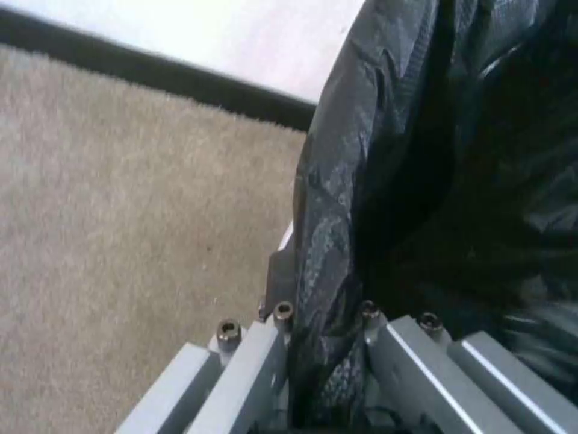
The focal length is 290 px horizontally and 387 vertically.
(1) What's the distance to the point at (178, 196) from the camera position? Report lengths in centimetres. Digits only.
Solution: 44.5
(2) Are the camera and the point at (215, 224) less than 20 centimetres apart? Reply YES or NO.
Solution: NO.
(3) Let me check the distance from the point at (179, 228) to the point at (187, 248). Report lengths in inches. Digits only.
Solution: 1.0
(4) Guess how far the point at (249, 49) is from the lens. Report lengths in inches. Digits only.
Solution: 17.4
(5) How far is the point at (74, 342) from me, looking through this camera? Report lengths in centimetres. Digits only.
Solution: 34.4
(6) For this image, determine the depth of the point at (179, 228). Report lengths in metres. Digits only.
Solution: 0.429
